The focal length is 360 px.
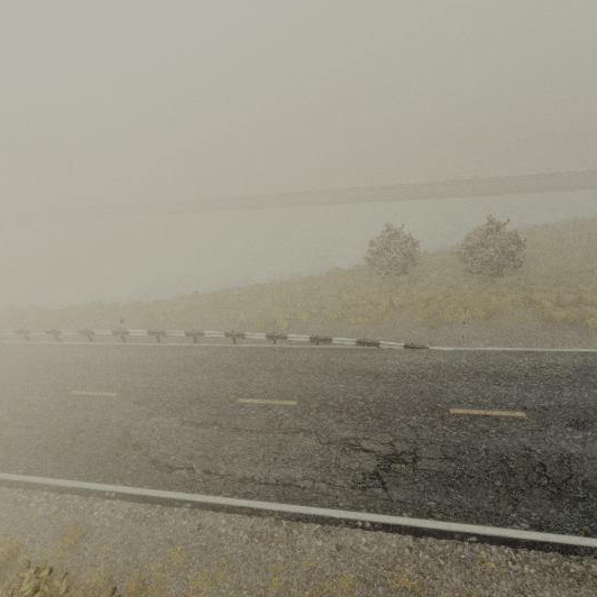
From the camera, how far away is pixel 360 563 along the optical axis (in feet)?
28.8

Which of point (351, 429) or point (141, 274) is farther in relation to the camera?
point (141, 274)

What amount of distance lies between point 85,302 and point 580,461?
27387 millimetres

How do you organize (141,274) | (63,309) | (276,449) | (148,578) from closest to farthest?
(148,578)
(276,449)
(63,309)
(141,274)

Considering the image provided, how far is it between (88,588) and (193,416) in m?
5.08

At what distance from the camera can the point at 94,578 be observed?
30.0 feet

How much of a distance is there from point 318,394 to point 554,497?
7201mm

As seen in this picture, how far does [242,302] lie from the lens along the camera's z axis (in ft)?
71.3

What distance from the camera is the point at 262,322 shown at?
18.2m

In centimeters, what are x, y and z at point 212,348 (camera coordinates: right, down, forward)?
(-403, 229, 1711)

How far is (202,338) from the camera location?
1836 cm

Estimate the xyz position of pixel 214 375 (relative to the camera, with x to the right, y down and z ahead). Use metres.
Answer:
(-3.46, 3.14, 15.17)

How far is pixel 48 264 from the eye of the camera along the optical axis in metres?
34.8

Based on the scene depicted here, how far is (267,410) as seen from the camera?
42.8 ft

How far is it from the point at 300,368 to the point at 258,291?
8.78 meters

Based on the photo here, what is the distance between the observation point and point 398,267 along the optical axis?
2150 cm

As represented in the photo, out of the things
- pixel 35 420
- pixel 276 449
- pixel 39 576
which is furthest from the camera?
pixel 35 420

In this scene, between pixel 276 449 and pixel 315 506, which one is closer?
pixel 315 506

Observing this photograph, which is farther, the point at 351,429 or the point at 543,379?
the point at 543,379

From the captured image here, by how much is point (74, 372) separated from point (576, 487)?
18.7m
